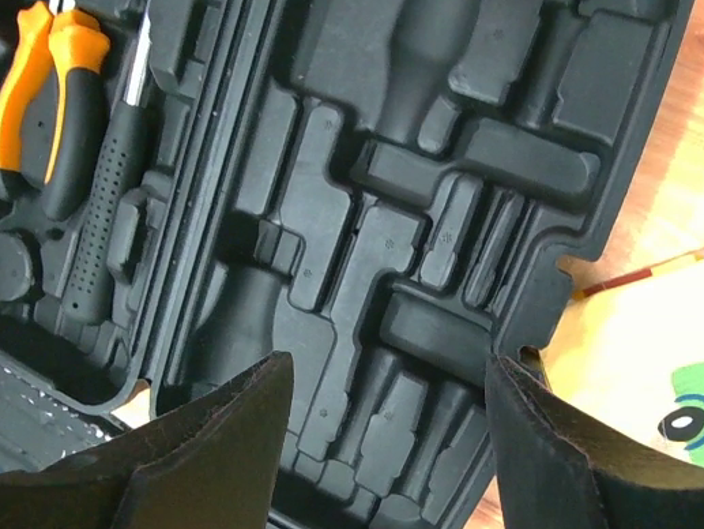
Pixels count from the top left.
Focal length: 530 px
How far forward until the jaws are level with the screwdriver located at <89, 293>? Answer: approximately 8.2 cm
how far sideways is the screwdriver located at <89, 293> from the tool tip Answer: 14.7 cm to the left
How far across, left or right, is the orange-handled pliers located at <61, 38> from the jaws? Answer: 14.8 cm to the left
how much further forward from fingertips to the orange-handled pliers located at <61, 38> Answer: approximately 15.6 cm
